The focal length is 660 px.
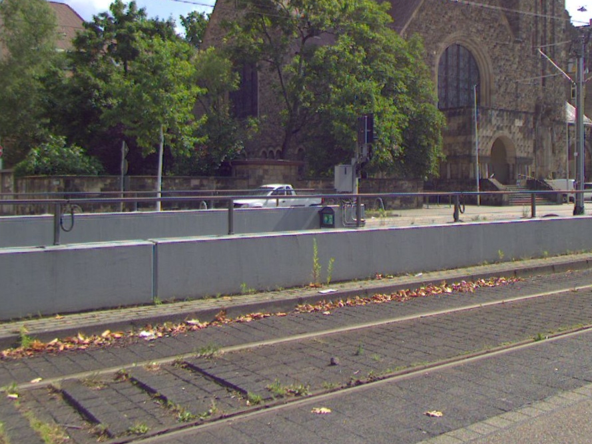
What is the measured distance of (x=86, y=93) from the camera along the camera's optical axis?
36.3 metres

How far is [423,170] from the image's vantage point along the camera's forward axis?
3961 cm

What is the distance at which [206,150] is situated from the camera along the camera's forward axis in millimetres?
33031

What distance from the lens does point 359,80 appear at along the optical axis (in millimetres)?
30813

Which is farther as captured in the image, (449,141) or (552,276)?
(449,141)

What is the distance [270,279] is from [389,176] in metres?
30.5

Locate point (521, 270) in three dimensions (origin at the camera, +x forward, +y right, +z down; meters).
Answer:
(10.07, 3.47, 0.71)

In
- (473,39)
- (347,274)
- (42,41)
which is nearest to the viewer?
(347,274)

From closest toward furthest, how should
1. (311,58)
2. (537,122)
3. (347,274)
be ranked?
1. (347,274)
2. (311,58)
3. (537,122)

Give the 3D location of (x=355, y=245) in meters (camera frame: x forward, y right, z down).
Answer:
(8.83, 0.81, 0.29)

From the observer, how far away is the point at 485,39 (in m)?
52.5

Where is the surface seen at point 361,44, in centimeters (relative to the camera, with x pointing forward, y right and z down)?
(3743, 382, -995)

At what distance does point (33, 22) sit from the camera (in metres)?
43.1

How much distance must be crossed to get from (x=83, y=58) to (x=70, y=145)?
25.1ft

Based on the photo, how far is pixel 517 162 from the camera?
4998 centimetres

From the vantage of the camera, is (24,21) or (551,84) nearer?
(24,21)

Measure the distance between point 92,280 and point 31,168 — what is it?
89.2ft

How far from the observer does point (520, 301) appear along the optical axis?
774 cm

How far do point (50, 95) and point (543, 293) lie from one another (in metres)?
32.5

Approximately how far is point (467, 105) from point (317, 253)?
1595 inches

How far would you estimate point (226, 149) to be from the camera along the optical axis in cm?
3350

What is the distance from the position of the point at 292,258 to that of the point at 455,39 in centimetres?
4730

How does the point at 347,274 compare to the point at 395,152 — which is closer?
the point at 347,274
